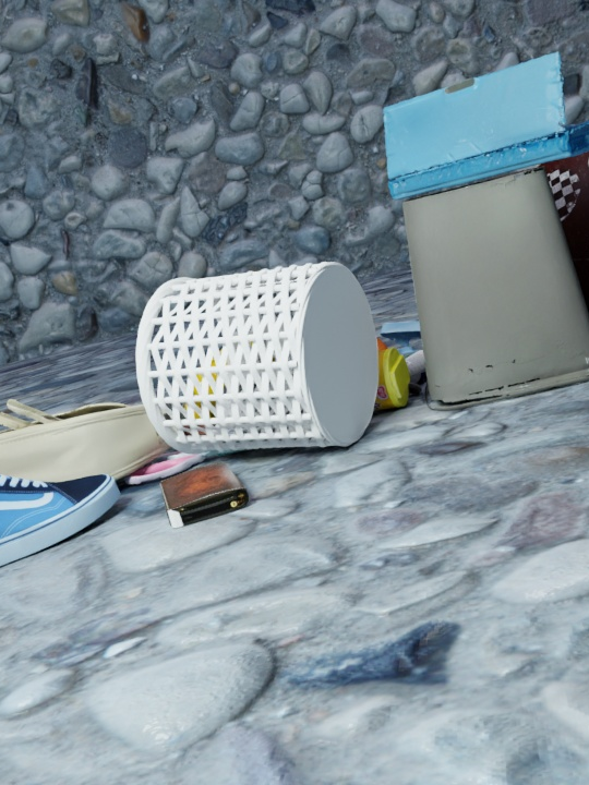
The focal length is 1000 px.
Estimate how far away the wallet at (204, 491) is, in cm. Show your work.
Endpoints: (167, 513), (246, 489)
Physical size ~ 7.7 cm
Size in the image = sqrt((246 - 167)**2 + (513 - 489)**2) = 83 px
Depth = focal length * physical size / size in the image = 1000 * 7.7 / 83 = 92.8 cm
